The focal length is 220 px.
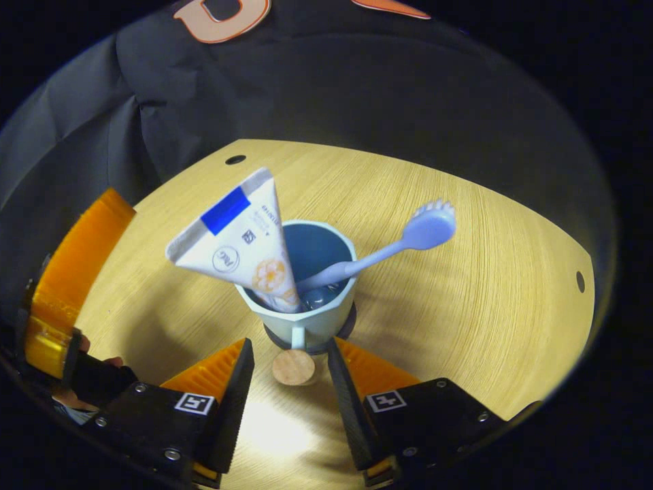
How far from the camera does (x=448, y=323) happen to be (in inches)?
8.18

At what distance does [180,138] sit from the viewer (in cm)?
56.1

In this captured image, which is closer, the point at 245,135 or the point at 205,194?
the point at 205,194

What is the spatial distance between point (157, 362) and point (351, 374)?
10.45 inches

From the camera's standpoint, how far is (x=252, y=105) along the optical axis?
41.5cm

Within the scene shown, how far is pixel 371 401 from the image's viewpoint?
67 millimetres

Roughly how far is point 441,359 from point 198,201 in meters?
0.49

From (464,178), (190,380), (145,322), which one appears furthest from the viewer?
(464,178)

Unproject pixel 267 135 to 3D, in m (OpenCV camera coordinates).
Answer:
(-0.144, -0.337, 0.505)

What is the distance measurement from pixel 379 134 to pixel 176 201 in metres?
0.46

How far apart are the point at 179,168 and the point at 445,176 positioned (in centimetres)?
87.2

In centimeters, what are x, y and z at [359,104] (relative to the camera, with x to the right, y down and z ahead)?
(7.9, -30.1, 33.3)

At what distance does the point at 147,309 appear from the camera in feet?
0.76

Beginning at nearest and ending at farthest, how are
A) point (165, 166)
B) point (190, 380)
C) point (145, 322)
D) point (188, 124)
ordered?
point (190, 380), point (145, 322), point (188, 124), point (165, 166)

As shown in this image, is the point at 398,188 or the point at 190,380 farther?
the point at 398,188

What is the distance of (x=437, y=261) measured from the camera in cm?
26.1

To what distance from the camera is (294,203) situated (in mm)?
348

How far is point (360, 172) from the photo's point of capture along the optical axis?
15.32 inches

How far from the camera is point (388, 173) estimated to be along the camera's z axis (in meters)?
0.39

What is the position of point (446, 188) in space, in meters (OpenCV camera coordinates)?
(0.233, -0.121, 0.358)

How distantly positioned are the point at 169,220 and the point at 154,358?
0.29 meters

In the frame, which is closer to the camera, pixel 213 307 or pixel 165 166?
pixel 213 307

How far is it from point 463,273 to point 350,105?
378mm
